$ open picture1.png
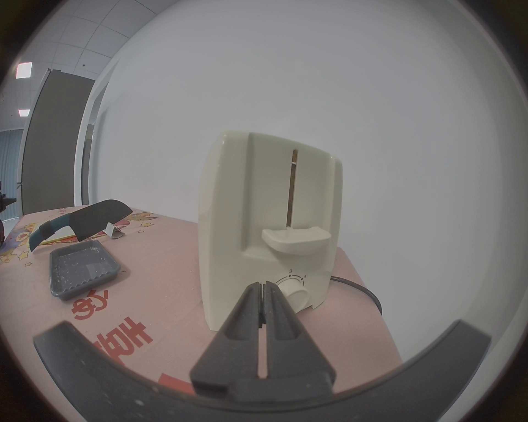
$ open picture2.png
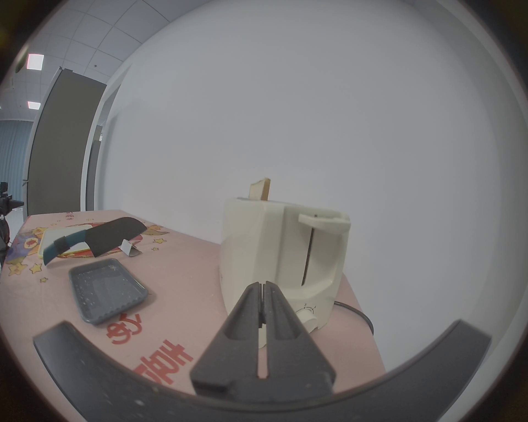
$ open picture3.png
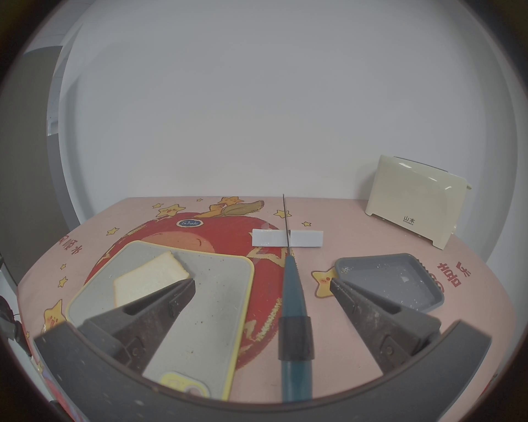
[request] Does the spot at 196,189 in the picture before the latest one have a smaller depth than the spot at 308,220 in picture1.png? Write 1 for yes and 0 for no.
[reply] 0
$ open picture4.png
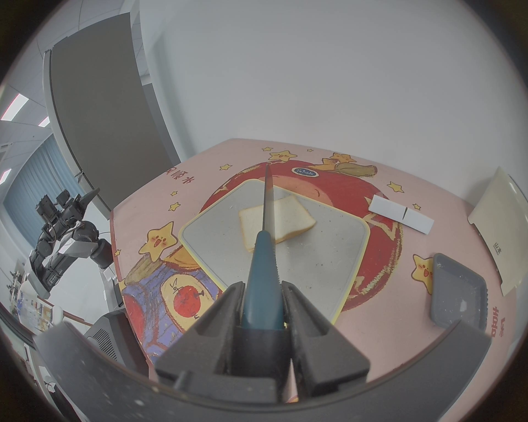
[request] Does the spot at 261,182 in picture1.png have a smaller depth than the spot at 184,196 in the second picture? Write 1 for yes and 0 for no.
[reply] 1
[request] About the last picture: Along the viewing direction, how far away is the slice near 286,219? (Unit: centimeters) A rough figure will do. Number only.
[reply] 20
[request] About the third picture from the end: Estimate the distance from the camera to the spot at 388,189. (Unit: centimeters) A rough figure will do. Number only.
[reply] 29
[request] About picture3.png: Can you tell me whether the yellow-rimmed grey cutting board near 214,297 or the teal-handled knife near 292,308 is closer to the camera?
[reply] teal-handled knife
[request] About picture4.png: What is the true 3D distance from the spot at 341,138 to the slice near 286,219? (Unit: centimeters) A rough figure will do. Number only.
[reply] 33
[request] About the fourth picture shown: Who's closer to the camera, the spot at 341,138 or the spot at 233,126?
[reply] spot at 341,138
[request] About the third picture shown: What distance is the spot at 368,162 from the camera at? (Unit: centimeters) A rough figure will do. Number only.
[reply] 37
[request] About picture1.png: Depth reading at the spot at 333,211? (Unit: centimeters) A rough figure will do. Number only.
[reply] 12
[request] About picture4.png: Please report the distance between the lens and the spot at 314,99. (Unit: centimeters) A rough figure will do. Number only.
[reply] 33
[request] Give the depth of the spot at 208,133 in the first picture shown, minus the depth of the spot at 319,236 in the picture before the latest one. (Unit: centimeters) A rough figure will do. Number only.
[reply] 16
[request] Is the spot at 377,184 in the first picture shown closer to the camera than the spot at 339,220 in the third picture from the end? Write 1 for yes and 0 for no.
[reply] 0
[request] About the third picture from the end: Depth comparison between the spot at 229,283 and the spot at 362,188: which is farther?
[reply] spot at 362,188
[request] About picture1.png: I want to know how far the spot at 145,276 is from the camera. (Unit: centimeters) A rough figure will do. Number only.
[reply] 15
